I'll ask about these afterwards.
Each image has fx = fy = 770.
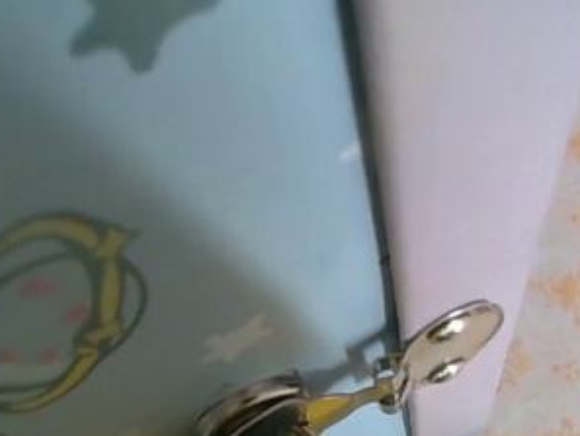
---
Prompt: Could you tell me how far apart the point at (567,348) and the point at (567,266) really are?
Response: around 75 millimetres

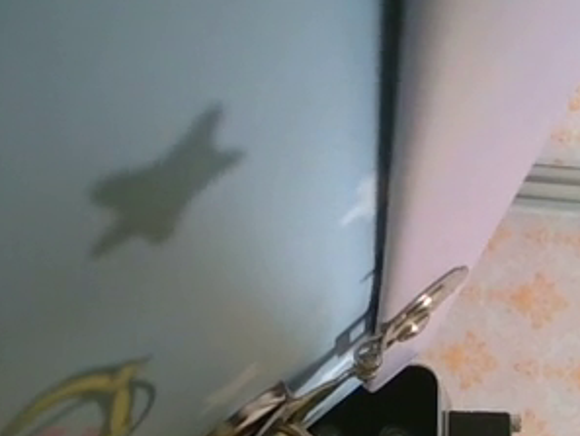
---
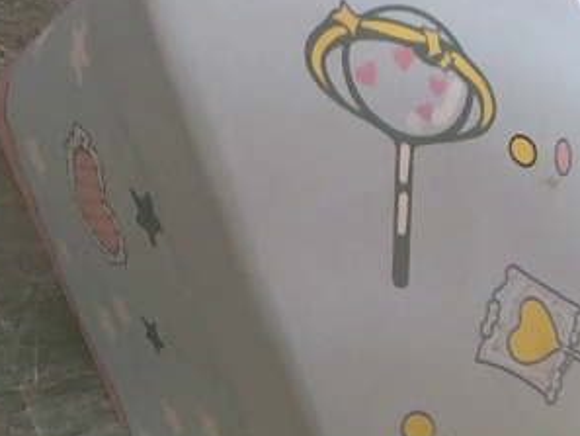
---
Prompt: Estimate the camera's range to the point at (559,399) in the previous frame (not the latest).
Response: around 721 millimetres

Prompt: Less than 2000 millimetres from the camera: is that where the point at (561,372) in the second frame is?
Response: yes

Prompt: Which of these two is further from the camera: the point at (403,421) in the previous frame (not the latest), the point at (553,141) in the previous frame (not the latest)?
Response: the point at (553,141) in the previous frame (not the latest)

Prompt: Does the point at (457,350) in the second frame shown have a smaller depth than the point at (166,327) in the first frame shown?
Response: no

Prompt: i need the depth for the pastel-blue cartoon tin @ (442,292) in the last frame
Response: around 74 millimetres

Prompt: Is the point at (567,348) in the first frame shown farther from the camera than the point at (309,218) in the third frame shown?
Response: yes

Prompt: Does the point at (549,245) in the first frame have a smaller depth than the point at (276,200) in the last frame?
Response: no

